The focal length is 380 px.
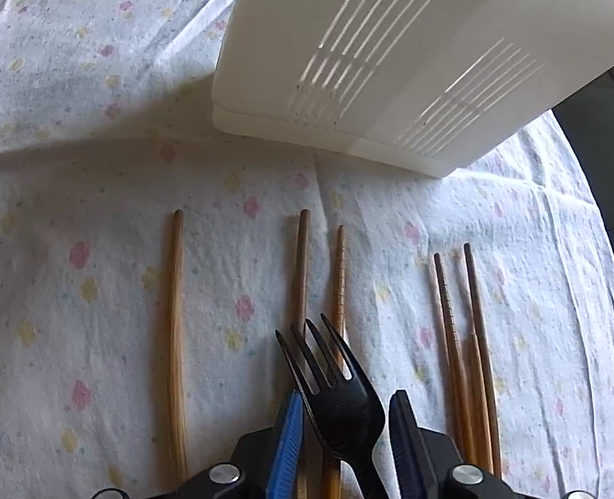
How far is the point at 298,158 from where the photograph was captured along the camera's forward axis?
17.6cm

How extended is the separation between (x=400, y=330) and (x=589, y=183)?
569 mm

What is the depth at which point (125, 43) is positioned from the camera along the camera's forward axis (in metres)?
0.17

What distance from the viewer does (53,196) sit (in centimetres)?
13.0

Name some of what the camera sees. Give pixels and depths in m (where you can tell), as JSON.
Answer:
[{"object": "white slotted utensil holder", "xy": [410, 39], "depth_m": 0.116}, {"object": "black plastic fork", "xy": [348, 412], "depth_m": 0.126}, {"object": "flowered tablecloth", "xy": [5, 213]}]

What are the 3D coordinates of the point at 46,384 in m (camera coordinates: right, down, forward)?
(-0.092, 0.042, 0.105)

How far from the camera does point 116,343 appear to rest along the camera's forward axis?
0.394ft

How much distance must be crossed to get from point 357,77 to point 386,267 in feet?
0.28

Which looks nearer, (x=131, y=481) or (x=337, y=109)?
(x=131, y=481)

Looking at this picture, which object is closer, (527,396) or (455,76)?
(455,76)

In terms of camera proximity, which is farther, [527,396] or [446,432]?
[527,396]

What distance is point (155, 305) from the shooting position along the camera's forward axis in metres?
0.13

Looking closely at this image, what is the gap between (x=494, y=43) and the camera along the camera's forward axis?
0.11 m

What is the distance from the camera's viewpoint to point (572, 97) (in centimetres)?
49.7

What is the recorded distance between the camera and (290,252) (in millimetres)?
156

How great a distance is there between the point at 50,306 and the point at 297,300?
0.10 m

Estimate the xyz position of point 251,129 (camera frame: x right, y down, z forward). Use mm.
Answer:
(-26, -54, 166)

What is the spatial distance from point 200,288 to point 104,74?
123 mm
